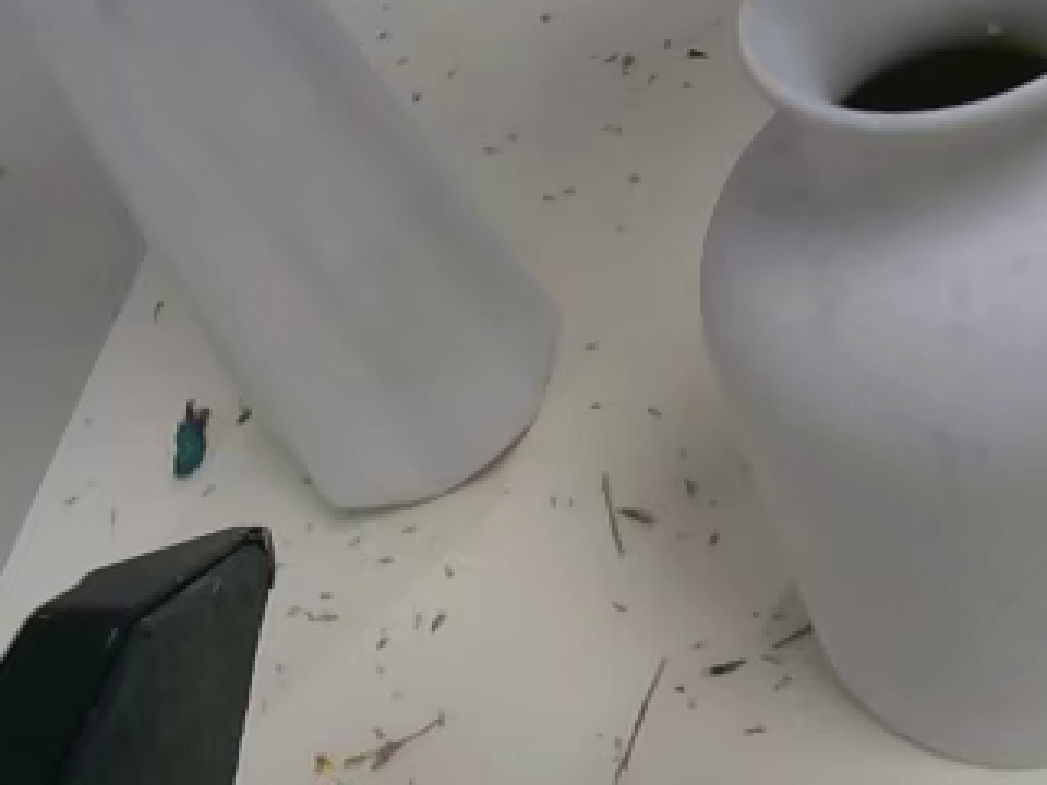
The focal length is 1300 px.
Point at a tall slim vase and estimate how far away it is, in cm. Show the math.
Position in the image: (384, 331)
Edges: (171, 257), (390, 91)
Size in pixels = √((390 - 171)² + (257 - 91)²) = 275 px
Actual size ≈ 4.7 cm
Distance = focal length · actual size / size in pixels = 1300 · 4.7 / 275 = 22.2 cm
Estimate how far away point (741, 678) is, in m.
0.212
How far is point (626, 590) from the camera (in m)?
0.229
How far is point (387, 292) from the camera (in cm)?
22.5
